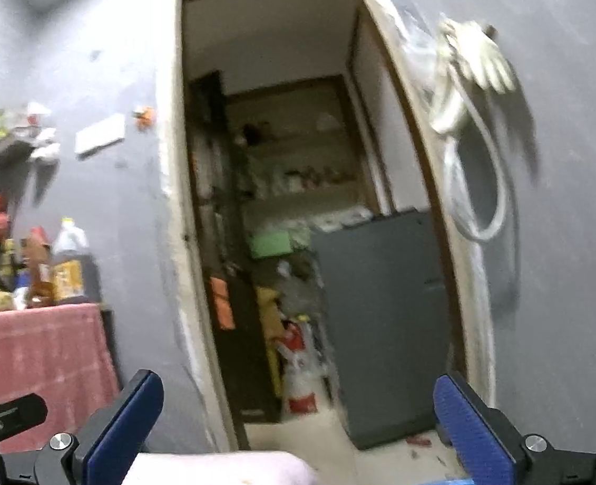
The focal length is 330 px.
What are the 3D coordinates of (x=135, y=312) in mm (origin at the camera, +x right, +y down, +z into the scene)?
(-422, 171, 748)

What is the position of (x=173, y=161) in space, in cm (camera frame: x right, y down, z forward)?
(-32.9, -22.2, 80.5)

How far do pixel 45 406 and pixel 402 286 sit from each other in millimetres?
1110

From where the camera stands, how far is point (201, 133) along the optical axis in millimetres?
1698

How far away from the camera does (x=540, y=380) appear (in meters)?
0.581

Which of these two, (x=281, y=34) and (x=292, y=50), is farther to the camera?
(x=292, y=50)

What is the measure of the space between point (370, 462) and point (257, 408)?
72.4cm

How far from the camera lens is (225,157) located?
5.493 ft

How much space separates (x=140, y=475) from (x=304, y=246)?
5.393ft

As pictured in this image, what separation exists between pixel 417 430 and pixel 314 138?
1.821 metres

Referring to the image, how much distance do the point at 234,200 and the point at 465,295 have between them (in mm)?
1235

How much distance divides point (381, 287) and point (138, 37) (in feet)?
4.077

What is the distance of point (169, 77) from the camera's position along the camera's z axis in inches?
32.94

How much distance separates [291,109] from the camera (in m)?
2.177

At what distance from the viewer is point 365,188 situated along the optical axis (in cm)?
200.0

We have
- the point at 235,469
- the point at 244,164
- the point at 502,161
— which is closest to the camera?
the point at 235,469

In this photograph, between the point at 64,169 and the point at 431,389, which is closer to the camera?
the point at 64,169

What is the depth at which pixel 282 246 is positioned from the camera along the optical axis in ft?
6.220

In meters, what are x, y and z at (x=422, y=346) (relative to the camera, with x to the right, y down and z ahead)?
(0.457, 0.368, 1.071)

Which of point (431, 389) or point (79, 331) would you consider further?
point (431, 389)

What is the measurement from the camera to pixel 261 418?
148.7cm

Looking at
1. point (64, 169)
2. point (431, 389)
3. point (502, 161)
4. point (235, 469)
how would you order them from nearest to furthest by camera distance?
1. point (235, 469)
2. point (502, 161)
3. point (64, 169)
4. point (431, 389)

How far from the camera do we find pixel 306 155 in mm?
2135
